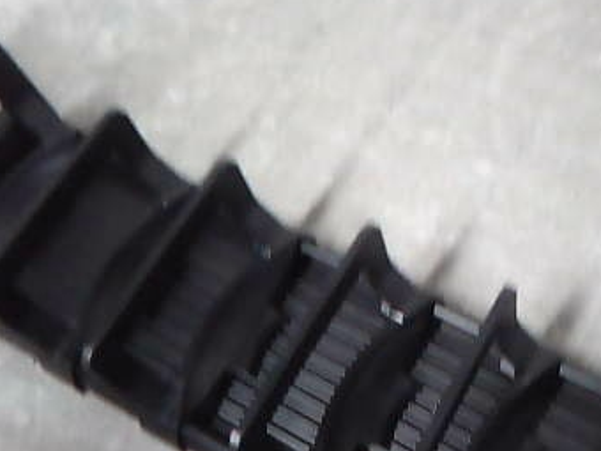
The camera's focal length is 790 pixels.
how much farther is point [368, 128] compared to point [522, 388]
Answer in millimetres. A rough figure will do.
Around 118 millimetres deeper.

So how far is the black rack at [331, 363] from point [368, 128]? Answer in millimetres. A rough figure will do.
About 145 millimetres, straight-line.

I need to know which of point [334, 172] and point [366, 329] is farther from the camera.
Point [334, 172].

From where this photo was taken, how far away is the black rack at [331, 363]? Answer in millimetres. A rough figure will do.
It's roughly 346 millimetres from the lens.

